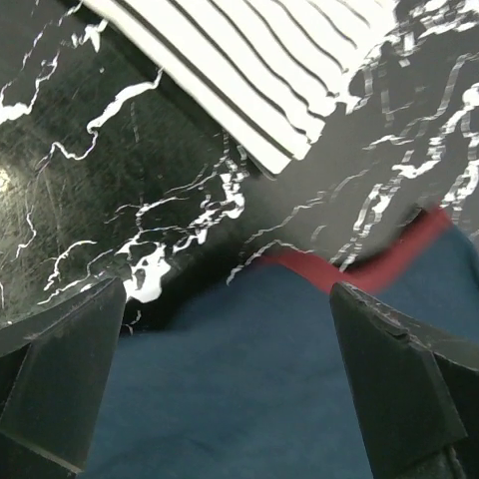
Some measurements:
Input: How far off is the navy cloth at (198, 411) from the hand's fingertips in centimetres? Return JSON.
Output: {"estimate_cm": 14.1}
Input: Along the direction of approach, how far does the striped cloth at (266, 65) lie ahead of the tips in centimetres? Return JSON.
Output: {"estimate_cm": 15.6}
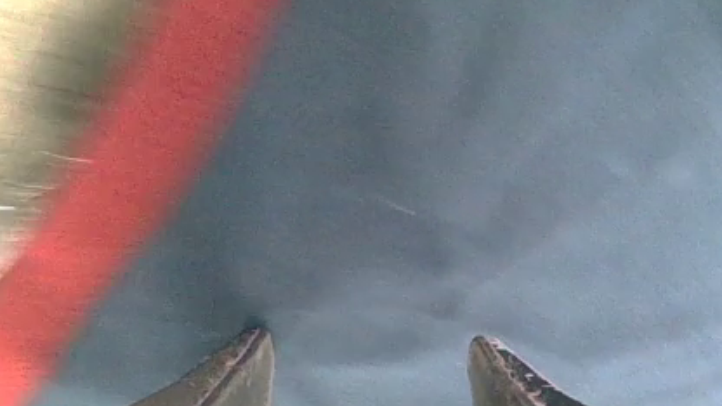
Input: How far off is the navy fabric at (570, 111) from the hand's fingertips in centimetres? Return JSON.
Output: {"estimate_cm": 7.0}
